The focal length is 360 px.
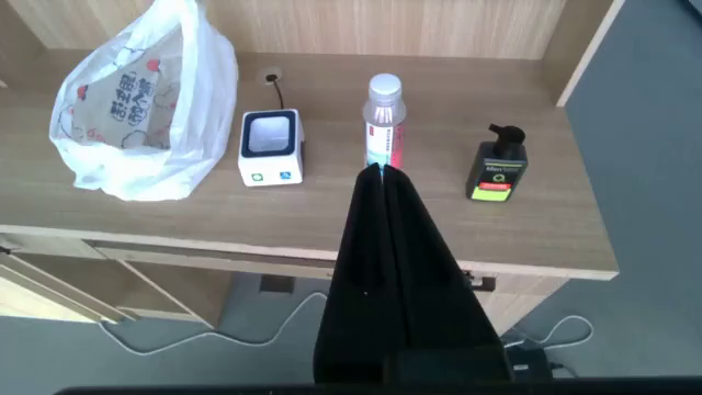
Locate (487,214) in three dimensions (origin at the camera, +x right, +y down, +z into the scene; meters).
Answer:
(0.225, 0.029, 0.579)

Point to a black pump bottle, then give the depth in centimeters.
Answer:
[498, 165], 50.5 centimeters

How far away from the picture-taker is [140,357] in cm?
105.2

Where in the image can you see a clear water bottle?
[383, 124]

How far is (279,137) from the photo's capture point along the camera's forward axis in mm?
607

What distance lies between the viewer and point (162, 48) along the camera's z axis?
2.017ft

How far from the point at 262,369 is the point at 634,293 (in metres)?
1.21

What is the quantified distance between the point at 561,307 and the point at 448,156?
82.3 centimetres

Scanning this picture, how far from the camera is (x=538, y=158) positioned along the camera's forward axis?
0.64m

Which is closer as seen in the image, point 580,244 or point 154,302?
point 580,244

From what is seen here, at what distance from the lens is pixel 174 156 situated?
53.8 cm

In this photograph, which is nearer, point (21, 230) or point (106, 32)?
point (21, 230)

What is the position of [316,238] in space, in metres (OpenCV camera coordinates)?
(-0.051, 0.065, 0.551)

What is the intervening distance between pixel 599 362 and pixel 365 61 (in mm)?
1100

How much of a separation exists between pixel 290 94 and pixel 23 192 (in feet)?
1.62

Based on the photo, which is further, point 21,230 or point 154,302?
point 154,302

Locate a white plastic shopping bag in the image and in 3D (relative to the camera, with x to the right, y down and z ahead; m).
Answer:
[138, 104], at (-0.384, -0.168, 0.642)

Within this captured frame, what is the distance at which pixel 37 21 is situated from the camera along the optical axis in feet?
2.43

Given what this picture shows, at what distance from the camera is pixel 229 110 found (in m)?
0.69

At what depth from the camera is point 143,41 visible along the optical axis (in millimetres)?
595

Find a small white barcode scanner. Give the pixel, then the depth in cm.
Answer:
[270, 147], 59.7 cm
